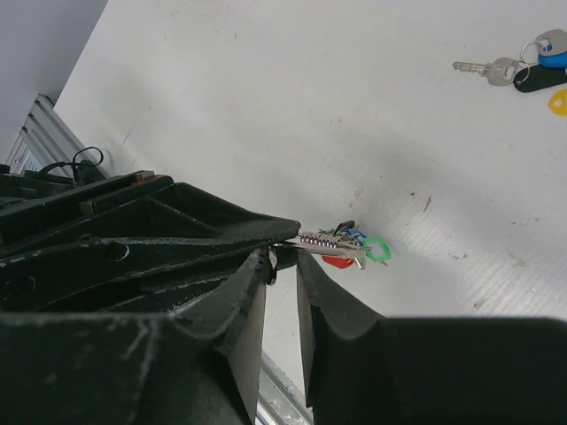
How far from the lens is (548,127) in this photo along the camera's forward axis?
0.286 meters

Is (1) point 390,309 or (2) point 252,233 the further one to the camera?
(1) point 390,309

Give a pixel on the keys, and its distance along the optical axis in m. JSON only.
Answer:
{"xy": [531, 70], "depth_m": 0.293}

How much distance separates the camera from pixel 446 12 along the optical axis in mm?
330

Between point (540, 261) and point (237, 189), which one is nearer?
point (540, 261)

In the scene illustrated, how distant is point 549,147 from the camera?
28.4 cm

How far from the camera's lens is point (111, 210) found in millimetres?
159

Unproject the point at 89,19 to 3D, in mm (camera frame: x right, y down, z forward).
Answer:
(-358, -358, 623)

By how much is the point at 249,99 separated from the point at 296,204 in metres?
0.149

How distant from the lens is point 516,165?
0.964 feet

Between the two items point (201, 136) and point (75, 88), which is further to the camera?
point (75, 88)

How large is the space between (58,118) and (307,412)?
70.5 cm

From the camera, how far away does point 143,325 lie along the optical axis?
0.034 meters

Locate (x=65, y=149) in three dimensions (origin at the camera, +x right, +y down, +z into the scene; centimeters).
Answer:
(-38.0, -11.3, 59.0)

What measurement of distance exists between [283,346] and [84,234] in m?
0.278

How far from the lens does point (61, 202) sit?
157mm

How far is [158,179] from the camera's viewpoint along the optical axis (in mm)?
187

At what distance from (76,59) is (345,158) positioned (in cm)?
59.1
